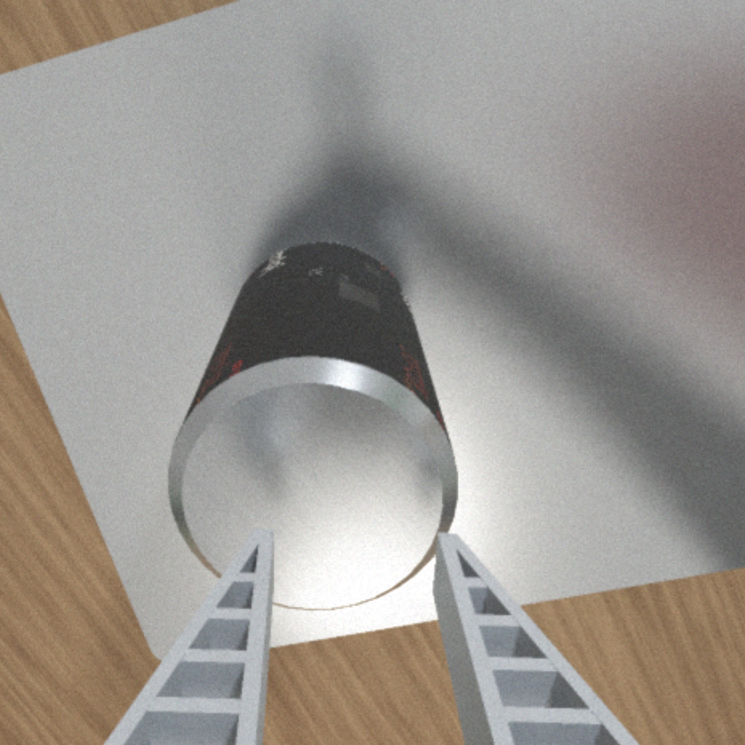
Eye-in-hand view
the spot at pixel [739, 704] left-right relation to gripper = right
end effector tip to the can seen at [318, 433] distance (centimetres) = 3
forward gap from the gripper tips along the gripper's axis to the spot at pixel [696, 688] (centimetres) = 13
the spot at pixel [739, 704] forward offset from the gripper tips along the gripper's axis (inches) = 5
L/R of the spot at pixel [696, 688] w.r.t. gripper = right
